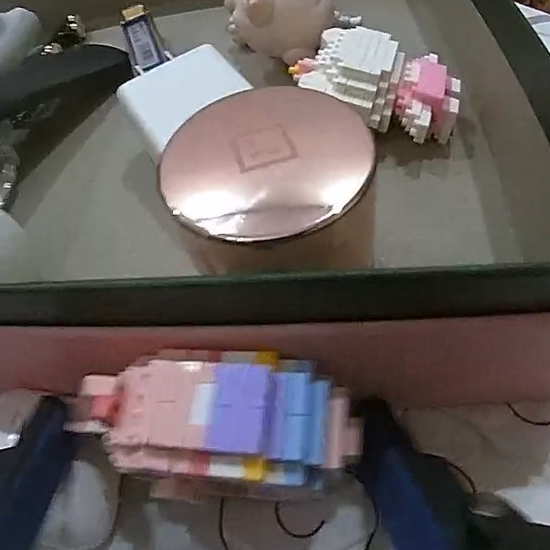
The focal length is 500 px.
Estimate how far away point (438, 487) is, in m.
0.079
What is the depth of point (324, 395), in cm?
9.1
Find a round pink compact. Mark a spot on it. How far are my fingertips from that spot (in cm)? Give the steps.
Where the fingertips would meet: at (215, 417), depth: about 12.9 cm
Round pink compact: at (268, 178), depth: about 9.7 cm
Ahead = object depth - fingertip depth = 9.7 - 12.9 = -3.2 cm
Right of the fingertips: about 1.0 cm
Down from the fingertips: about -5.6 cm
Straight-line distance = sqrt(ahead^2 + right^2 + down^2) = sqrt((-3.2)^2 + 1.0^2 + (-5.6)^2) = 6.5 cm
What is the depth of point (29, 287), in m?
0.092
